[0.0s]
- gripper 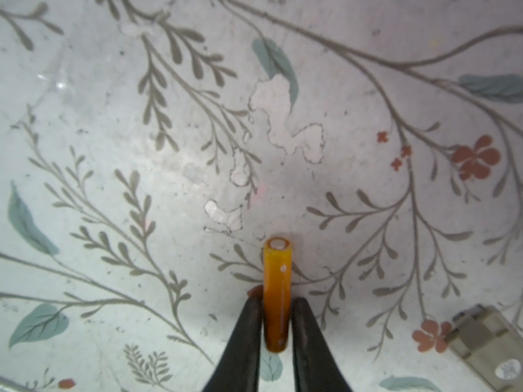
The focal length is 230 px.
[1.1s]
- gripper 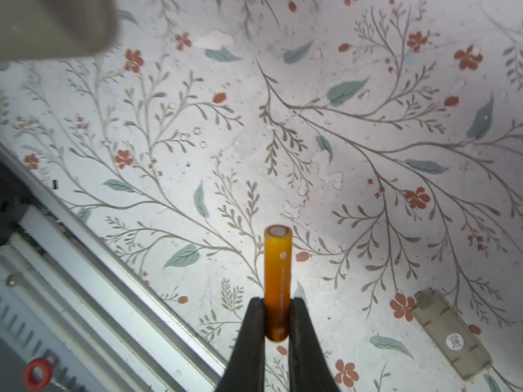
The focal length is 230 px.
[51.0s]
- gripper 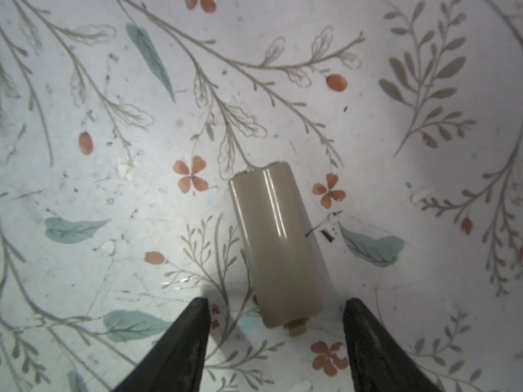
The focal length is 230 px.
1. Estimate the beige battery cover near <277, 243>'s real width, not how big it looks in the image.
1.0 in
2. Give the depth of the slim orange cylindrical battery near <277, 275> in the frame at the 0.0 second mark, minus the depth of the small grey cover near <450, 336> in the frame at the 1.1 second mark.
-3.0 in
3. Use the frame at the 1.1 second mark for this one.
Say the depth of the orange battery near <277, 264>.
3.1 in
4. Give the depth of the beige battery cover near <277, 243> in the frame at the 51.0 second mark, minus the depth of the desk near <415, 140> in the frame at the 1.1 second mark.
-3.0 in
